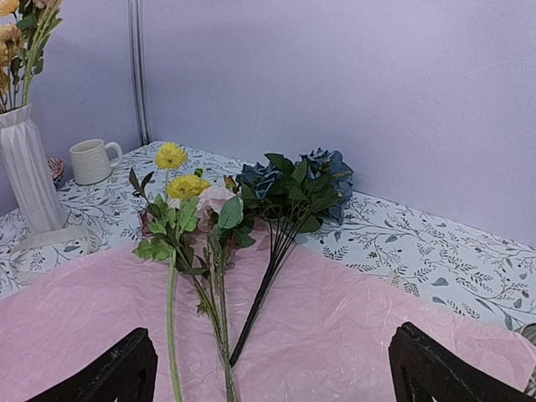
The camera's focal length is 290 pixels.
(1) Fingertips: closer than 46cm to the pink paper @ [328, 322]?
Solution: yep
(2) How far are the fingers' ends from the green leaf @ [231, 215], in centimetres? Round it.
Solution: 32cm
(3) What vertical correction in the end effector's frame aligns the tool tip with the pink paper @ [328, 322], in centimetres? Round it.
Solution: down by 17cm
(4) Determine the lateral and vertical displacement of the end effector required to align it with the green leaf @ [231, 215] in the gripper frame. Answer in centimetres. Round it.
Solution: left by 5cm and down by 11cm
